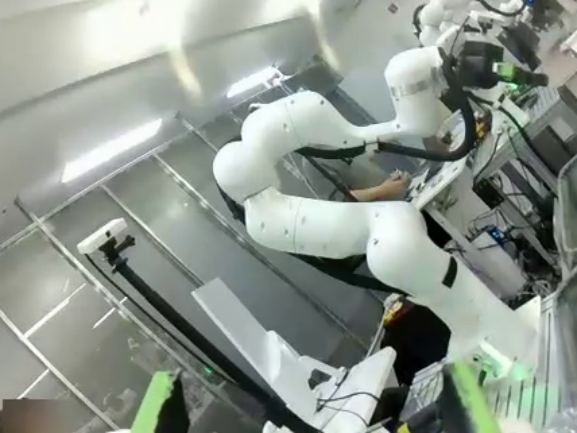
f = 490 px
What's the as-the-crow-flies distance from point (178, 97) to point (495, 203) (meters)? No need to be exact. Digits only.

2.7

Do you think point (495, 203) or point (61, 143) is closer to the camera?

point (495, 203)

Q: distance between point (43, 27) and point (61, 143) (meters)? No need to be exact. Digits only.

1.0

